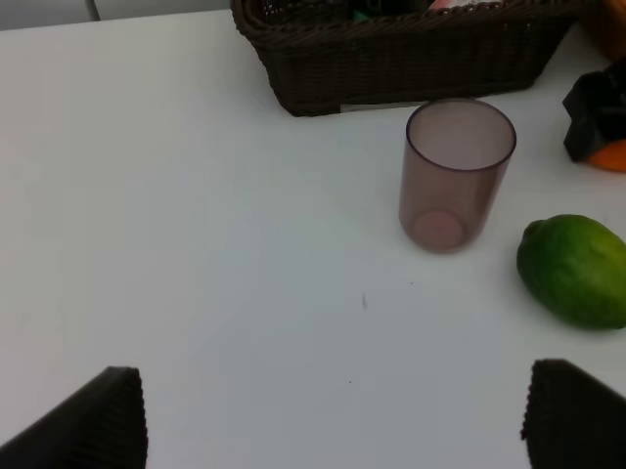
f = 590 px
Is the camera closer to the surface at (x=519, y=59) than to the surface at (x=346, y=421)?
no

Estimate how far from the lens the surface at (x=165, y=311) is. Answer in centimetres. Write numbers in words.
forty-two centimetres

Judge whether the surface at (x=350, y=369) lies more than 50 centimetres away from the camera.
no

Where along the depth axis is the surface at (x=333, y=23), counting from the camera in centimetres? Write numbers in words.
forty-five centimetres

